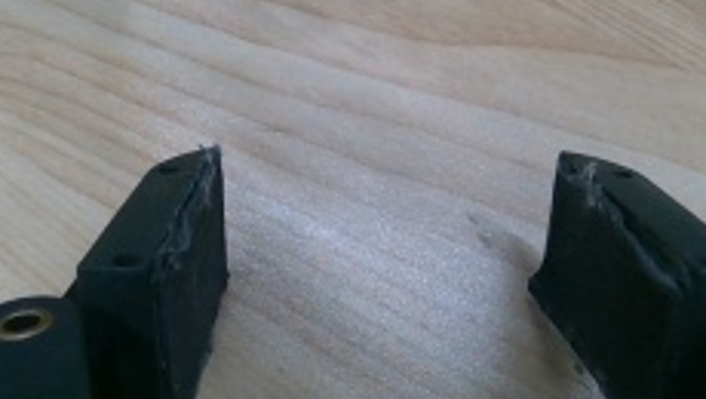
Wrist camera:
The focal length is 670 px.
**If I'm looking through this camera, how far away is pixel (x=514, y=72), in cm? Format: JSON**
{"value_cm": 13.0}

**Can you tell me whether pixel (x=228, y=274) or pixel (x=572, y=188) is closer to the camera? Format: JSON**
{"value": "pixel (x=572, y=188)"}

**how far is it pixel (x=535, y=210) to pixel (x=305, y=234)
Use cm. Format: JSON**
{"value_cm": 4.0}

**For this image, is the camera closer to pixel (x=597, y=185) or not, when compared with pixel (x=535, y=210)? Format: JSON**
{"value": true}

